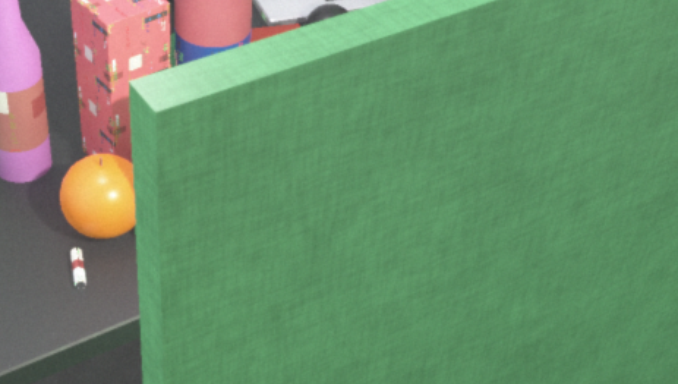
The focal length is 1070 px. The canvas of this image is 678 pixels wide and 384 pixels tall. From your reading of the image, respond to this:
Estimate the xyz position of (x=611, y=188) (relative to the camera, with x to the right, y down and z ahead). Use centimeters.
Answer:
(13.8, -0.2, 56.4)

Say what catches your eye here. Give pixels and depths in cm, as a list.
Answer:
- bottle (12,82): 99.9 cm
- box (116,56): 99.3 cm

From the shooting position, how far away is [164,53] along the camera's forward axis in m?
1.03

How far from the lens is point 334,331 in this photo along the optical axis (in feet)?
1.61

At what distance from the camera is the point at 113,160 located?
1.00 meters

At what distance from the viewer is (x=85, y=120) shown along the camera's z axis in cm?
108.9

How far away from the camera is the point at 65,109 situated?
1179 millimetres

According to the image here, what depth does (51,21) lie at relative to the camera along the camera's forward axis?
131.0 centimetres

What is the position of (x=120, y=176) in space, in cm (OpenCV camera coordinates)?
(-20.4, -1.4, 99.3)

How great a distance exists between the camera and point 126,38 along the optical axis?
99.0 centimetres

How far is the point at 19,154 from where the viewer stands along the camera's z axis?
1.06 metres
